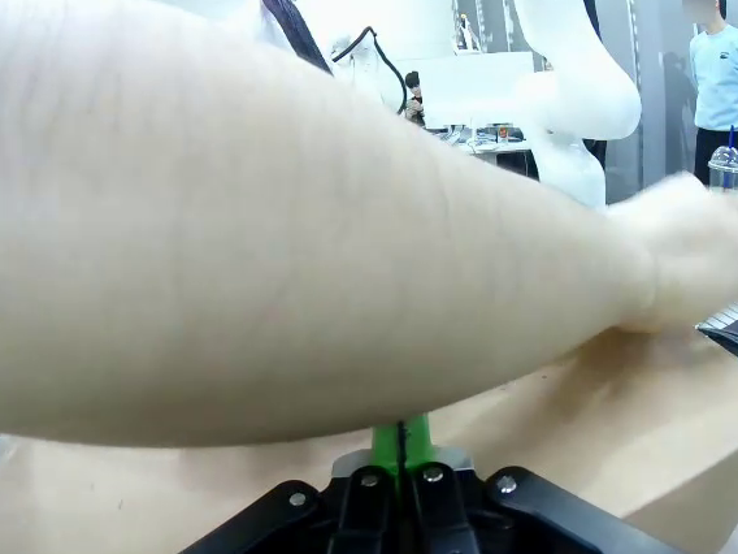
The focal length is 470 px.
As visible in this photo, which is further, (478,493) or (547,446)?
(547,446)

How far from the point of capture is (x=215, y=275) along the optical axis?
81mm

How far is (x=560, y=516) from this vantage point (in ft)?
0.269

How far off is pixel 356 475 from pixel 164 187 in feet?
0.254

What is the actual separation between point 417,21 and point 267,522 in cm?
579.8

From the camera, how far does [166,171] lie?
0.250 feet

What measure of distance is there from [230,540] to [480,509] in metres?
0.053

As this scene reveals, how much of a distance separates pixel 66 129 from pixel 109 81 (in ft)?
0.039

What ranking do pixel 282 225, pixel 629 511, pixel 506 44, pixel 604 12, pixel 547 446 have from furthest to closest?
pixel 506 44
pixel 604 12
pixel 547 446
pixel 629 511
pixel 282 225

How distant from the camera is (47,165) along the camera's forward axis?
6.8cm

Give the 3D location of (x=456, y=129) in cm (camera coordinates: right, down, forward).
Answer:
(47.0, -79.3, 241.3)

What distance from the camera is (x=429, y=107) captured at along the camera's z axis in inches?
89.37

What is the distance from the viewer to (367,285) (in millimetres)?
98

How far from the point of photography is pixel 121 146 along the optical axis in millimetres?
72

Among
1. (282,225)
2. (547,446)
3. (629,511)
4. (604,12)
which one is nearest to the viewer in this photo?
(282,225)

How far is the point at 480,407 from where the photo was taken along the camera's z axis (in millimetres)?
189

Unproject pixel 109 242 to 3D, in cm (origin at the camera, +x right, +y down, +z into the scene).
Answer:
(-4.3, -0.6, 7.0)

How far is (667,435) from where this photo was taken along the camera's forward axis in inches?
5.83

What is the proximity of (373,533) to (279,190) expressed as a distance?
6.9 centimetres

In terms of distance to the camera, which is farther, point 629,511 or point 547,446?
point 547,446

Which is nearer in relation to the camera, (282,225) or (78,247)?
(78,247)

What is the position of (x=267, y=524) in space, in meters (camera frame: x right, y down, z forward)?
(-0.021, 0.051, 0.086)

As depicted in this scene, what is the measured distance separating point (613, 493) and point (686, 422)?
5.2 centimetres
